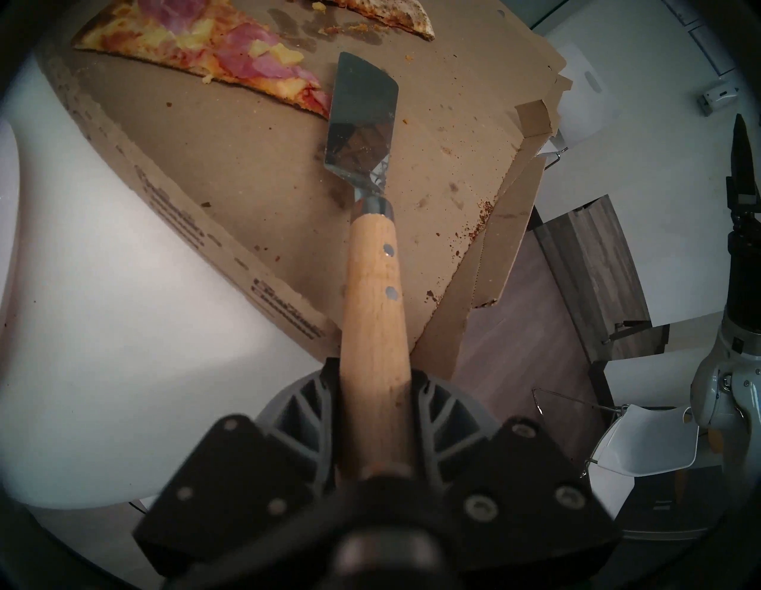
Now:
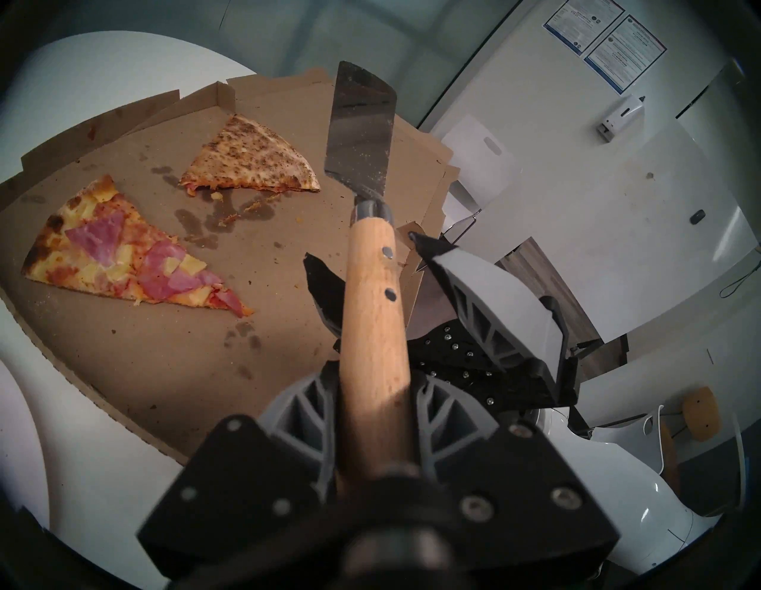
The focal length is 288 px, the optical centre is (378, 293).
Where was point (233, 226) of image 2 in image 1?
[335, 38]
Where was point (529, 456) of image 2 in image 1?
on the gripper
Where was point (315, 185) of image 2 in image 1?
[429, 30]
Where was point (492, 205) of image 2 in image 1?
[580, 146]
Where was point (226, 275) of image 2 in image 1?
[323, 80]
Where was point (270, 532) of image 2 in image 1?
on the gripper
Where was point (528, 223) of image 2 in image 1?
[610, 177]
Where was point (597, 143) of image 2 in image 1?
[695, 113]
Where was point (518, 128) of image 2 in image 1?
[621, 71]
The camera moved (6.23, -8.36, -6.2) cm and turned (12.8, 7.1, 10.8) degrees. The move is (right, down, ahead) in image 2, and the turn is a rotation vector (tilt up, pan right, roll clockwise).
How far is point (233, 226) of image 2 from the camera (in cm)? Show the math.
In image 1: (335, 38)
Lens distortion: too large to triangulate
Estimated depth ≈ 32.6 cm
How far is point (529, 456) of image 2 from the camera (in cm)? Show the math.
In image 1: it moves with the camera, so can't triangulate
Estimated depth ≈ 6.4 cm
